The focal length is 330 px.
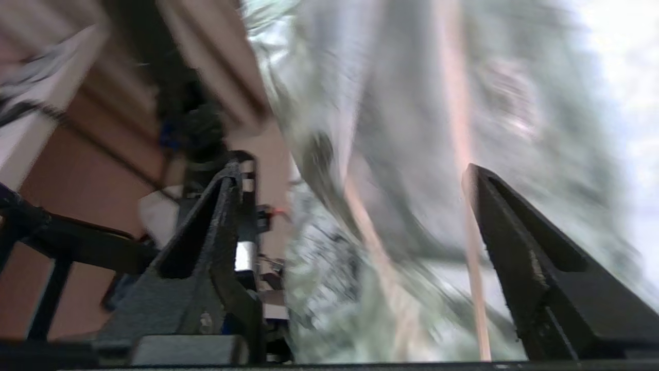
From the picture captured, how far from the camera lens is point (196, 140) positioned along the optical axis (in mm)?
531

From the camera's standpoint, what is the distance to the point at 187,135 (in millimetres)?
519

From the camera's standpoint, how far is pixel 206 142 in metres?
0.541
